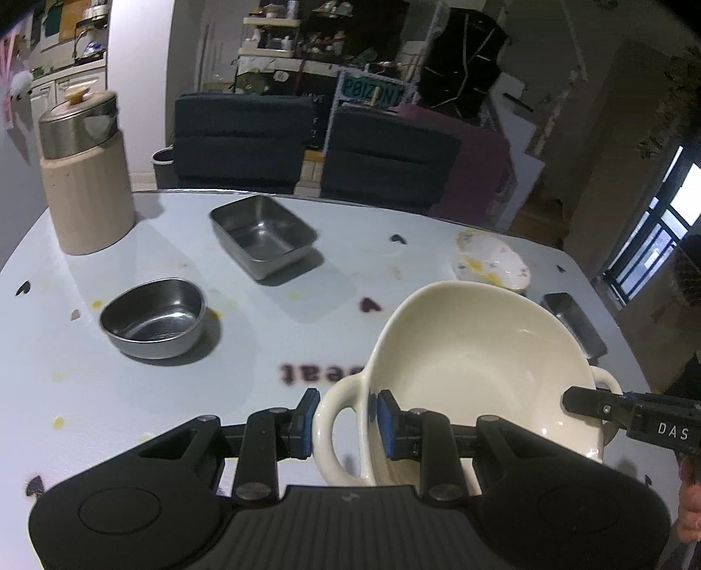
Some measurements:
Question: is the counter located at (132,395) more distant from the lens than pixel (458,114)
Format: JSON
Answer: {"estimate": false}

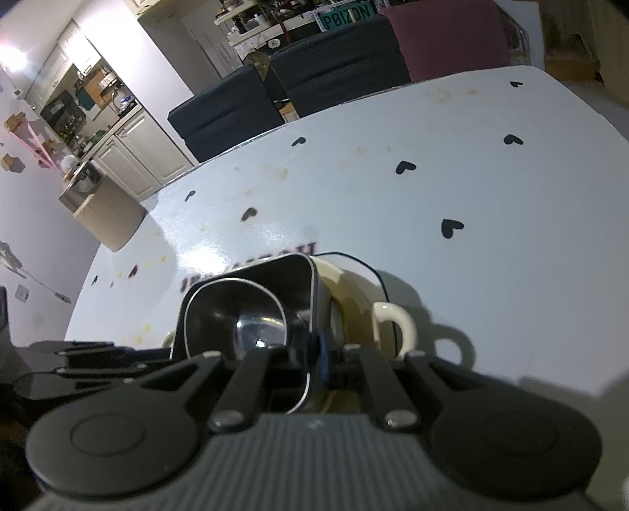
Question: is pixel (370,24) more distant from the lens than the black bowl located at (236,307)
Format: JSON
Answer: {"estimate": true}

